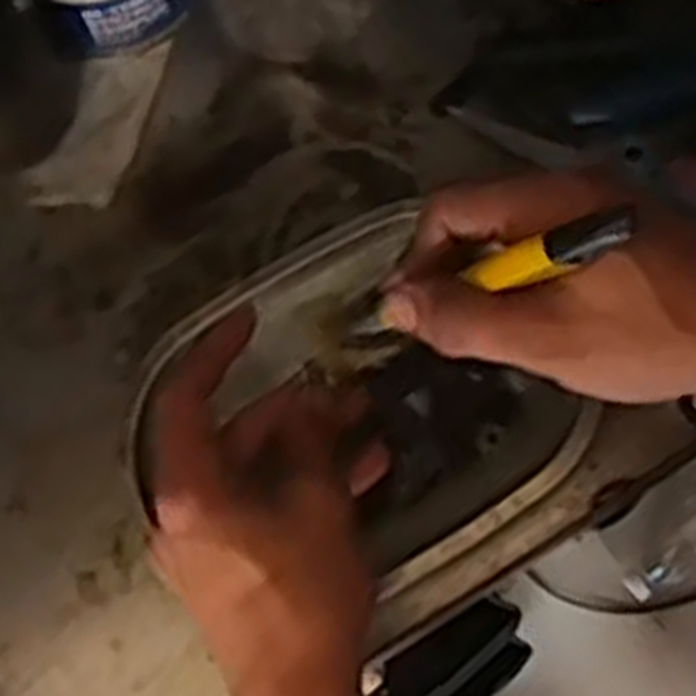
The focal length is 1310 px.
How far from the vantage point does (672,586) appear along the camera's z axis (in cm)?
137.9

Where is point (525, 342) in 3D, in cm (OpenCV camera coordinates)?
(6.1, -0.2, 44.9)

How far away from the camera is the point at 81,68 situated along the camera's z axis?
0.660 metres

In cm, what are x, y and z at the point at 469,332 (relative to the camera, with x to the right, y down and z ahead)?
(4.3, -0.6, 45.9)

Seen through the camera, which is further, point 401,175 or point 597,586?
point 597,586

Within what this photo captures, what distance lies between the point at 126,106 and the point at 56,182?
5.5cm

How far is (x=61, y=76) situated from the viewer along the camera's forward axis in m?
0.643

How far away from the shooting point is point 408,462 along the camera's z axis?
0.613 metres

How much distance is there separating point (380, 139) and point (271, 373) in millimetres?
132

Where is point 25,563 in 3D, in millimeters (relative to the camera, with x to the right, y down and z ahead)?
(-146, 96, 622)

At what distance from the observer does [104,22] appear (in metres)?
0.631

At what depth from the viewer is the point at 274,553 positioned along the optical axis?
1.568ft

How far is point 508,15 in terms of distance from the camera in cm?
64.8

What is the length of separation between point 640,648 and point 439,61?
0.886 meters

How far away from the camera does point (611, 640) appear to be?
4.518ft

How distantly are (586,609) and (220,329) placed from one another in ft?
3.075

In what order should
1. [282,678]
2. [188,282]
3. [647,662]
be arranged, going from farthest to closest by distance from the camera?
1. [647,662]
2. [188,282]
3. [282,678]

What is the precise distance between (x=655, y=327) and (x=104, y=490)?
29.5 cm

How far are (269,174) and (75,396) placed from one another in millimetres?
142

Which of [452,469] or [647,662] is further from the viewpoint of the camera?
[647,662]

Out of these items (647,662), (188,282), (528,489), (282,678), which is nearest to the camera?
(282,678)

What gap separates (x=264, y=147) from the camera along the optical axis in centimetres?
65.4

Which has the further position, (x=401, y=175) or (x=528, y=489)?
(x=401, y=175)
